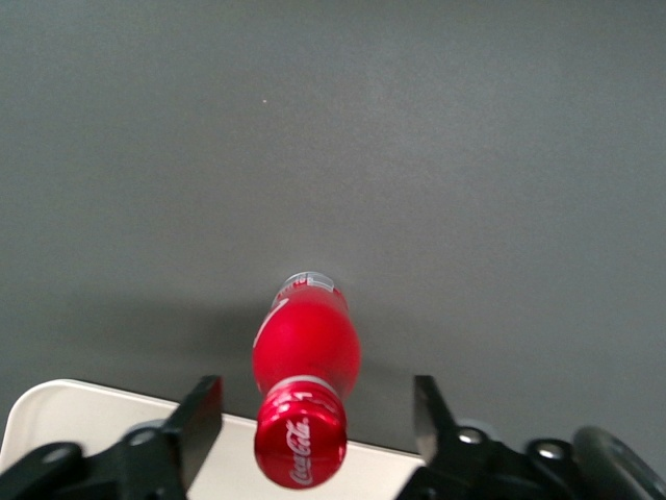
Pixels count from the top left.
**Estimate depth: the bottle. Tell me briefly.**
The depth at the bottle is 14 centimetres.

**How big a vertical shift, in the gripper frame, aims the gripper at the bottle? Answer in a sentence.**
The gripper's vertical error to the bottle, expressed in its own frame, is 2 centimetres up.

